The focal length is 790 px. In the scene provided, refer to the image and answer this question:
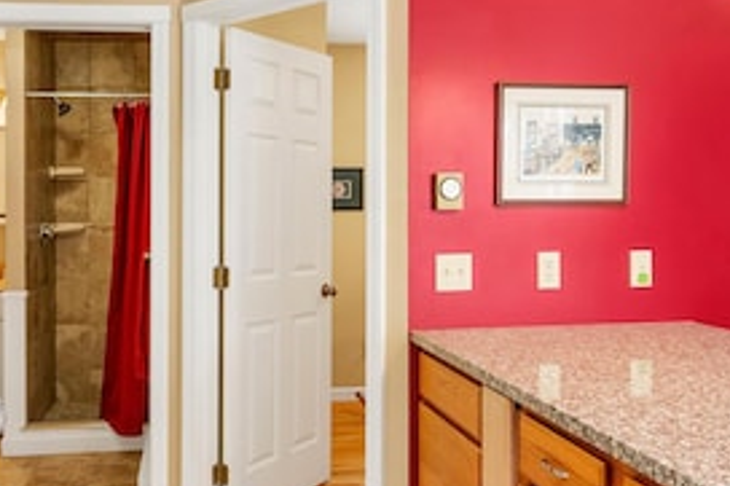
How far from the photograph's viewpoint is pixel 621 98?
8.58ft

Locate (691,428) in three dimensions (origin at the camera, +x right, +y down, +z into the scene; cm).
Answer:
(51, 30, 132)

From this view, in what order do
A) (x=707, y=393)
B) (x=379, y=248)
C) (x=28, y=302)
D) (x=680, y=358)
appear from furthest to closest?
(x=28, y=302)
(x=379, y=248)
(x=680, y=358)
(x=707, y=393)

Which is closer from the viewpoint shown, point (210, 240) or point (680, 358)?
point (680, 358)

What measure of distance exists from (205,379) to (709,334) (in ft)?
5.60

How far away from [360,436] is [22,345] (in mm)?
1926

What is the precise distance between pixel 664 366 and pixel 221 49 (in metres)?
1.96

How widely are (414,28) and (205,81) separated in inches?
35.1

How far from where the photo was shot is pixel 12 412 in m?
3.92

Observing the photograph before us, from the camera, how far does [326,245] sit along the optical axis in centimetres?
360

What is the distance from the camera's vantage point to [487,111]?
2526mm

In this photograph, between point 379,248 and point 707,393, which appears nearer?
point 707,393

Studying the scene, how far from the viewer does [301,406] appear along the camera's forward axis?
3465 mm

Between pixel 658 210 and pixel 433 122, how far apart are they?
2.59 ft

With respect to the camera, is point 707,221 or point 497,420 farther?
point 707,221

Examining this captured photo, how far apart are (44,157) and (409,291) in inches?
110

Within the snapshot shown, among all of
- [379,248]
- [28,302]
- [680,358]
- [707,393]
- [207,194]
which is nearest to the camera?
[707,393]

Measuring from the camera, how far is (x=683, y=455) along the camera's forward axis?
1169 millimetres

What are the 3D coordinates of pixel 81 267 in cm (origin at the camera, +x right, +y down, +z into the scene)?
(-172, 15, 457)

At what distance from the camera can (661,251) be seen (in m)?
2.65

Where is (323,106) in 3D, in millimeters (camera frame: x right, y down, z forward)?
(-206, -609, 3585)

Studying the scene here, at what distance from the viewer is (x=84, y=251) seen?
15.0ft

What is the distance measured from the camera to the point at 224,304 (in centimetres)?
299
